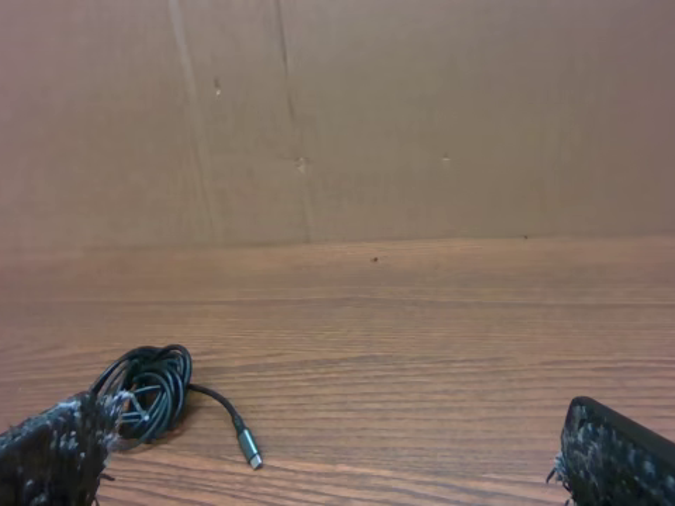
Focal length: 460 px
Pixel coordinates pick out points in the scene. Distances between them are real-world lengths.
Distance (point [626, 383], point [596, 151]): 0.309 m
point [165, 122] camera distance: 0.630 m
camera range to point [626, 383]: 0.344 m
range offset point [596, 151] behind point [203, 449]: 0.205 m
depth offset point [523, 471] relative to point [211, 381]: -0.118 m
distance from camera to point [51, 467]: 0.075 m
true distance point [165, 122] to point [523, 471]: 0.588 m
